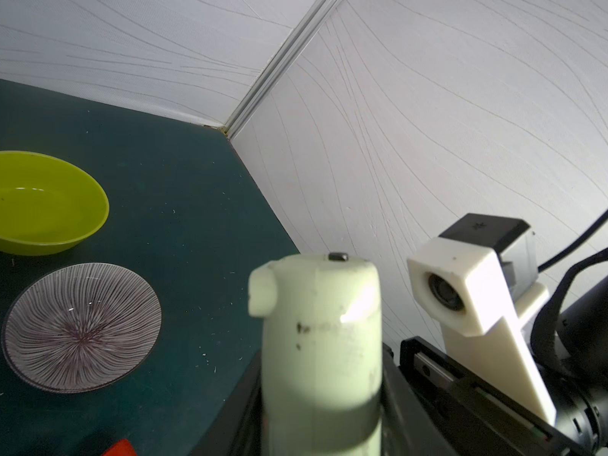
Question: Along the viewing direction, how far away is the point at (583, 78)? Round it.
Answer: 41 centimeters

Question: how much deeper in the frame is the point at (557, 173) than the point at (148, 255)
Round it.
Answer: 7 centimeters

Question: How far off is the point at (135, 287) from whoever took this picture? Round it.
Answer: 30 centimeters

